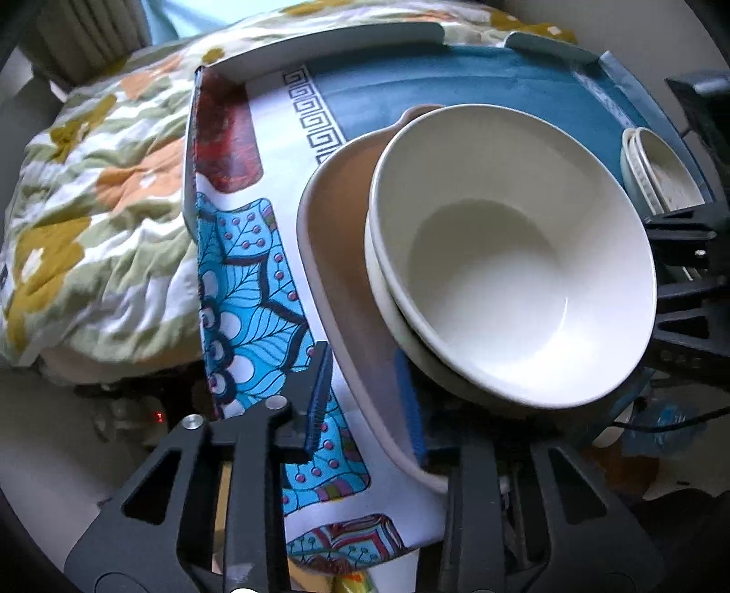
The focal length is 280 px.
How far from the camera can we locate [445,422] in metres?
0.07

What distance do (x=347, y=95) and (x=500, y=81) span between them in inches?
6.67

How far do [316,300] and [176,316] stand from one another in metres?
0.35

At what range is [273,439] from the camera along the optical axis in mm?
64

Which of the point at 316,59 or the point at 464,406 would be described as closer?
the point at 464,406

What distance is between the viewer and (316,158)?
0.18 metres

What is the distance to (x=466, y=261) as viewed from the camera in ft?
0.38

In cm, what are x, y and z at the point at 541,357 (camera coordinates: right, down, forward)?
(7.4, 3.3, 9.8)

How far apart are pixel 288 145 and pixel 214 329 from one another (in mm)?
139

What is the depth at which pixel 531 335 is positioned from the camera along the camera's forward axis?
104 millimetres

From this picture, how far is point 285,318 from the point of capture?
0.15 m

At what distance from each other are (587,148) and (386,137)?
0.796 ft

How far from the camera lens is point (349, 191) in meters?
0.11

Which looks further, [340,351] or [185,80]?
[185,80]

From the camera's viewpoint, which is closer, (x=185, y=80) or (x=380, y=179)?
(x=380, y=179)

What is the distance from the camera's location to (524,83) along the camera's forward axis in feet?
0.74

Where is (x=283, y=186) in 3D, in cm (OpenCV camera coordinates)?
(-5.5, -6.1, 17.4)

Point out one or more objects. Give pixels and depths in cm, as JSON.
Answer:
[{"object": "brown tray", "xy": [340, 255], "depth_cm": 10.0}]
